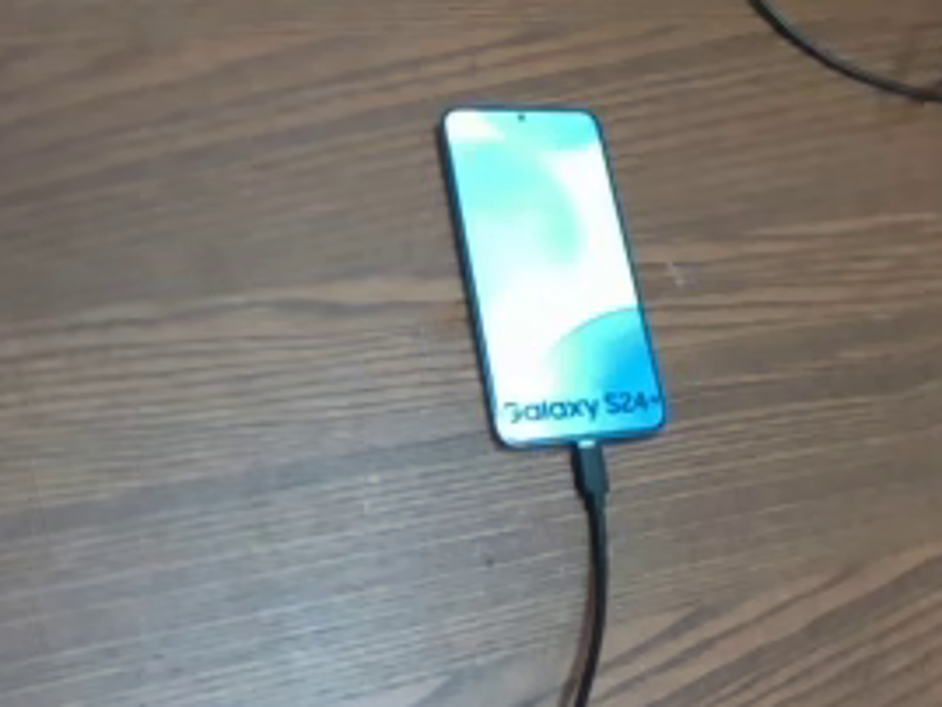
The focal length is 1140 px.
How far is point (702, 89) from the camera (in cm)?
56.7
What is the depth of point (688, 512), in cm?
47.8
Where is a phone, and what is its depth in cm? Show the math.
Location: (569, 365)
Opposite edges: (466, 288), (628, 257)
Apparent span = √((628 - 466)² + (288 - 257)²) = 165 px
Actual span ≈ 7.5 cm
Distance from the camera = focal length × actual span / apparent span = 1140 × 7.5 / 165 = 51.8 cm
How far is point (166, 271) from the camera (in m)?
0.441
